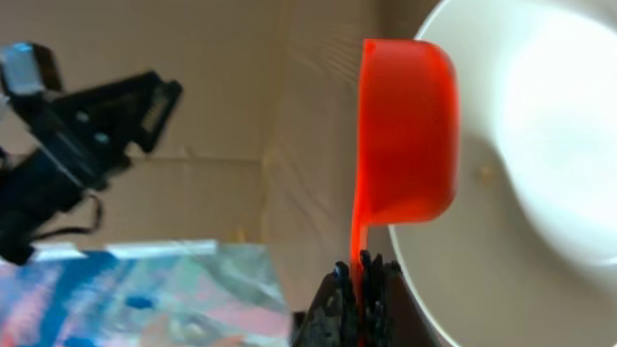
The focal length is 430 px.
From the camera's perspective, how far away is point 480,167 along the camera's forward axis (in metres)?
0.25

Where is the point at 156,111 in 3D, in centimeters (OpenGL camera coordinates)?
(-14.9, 6.2, -43.9)

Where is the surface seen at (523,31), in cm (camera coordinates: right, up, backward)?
(10.7, 7.1, -20.3)

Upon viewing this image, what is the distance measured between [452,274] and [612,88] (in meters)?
0.12

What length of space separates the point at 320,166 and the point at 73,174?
377 mm

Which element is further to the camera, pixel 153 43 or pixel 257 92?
pixel 257 92

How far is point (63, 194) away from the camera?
38.3 centimetres

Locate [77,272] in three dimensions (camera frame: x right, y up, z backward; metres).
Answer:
(-0.507, -0.218, -1.020)

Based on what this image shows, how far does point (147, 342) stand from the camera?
1126mm

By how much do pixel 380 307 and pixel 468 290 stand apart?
0.539 feet

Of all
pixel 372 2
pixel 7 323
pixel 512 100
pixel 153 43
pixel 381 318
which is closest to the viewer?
pixel 381 318

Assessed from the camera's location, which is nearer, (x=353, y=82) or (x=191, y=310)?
(x=353, y=82)

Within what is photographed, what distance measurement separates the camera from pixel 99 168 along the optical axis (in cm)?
35.5

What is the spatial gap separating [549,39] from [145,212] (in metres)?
0.94

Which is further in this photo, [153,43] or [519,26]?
[153,43]

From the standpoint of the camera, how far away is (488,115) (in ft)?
0.81

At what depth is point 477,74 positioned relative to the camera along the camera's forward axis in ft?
0.77

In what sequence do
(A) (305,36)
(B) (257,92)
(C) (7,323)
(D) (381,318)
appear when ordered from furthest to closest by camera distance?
1. (C) (7,323)
2. (B) (257,92)
3. (A) (305,36)
4. (D) (381,318)

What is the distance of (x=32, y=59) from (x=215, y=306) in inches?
34.60

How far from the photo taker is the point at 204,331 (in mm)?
1157

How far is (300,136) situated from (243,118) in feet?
0.77

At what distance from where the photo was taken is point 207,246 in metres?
1.07

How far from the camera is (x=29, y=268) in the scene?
0.99m
